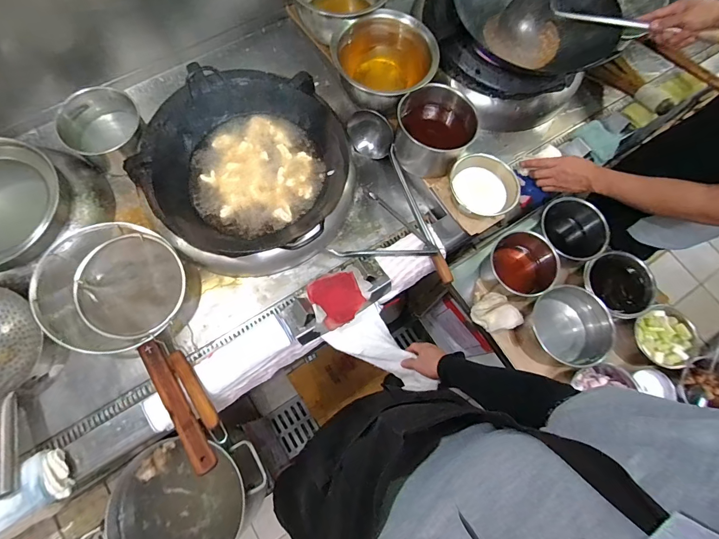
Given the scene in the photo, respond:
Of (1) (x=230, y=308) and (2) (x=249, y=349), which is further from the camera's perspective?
(1) (x=230, y=308)

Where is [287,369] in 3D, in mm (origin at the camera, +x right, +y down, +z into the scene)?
(-307, 422, 1555)

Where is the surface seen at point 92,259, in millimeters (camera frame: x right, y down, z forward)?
(-619, -24, 851)

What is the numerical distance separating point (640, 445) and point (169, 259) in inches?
35.55

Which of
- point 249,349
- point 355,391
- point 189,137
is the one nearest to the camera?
point 249,349

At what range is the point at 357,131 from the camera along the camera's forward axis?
998 millimetres

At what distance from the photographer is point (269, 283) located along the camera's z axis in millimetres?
935

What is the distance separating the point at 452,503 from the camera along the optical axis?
0.297 meters

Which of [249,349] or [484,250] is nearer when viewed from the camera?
[249,349]

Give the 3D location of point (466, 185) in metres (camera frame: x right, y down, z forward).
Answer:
(0.329, -0.261, 1.138)

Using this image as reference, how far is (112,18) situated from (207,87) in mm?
423

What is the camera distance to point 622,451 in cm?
27.2

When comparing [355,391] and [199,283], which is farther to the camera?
[355,391]

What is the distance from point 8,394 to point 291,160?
0.775 m

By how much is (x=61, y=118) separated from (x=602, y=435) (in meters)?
1.211

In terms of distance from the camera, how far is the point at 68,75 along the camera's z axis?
105.4 cm

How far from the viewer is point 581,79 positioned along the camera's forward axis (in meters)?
1.040

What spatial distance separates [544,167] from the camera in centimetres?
90.8

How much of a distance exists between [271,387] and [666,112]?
5.206 feet

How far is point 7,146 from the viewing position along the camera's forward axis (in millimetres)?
820

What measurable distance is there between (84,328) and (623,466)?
40.48 inches

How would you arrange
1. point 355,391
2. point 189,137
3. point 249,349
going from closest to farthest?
point 249,349 < point 189,137 < point 355,391

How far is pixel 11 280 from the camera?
85.9 centimetres
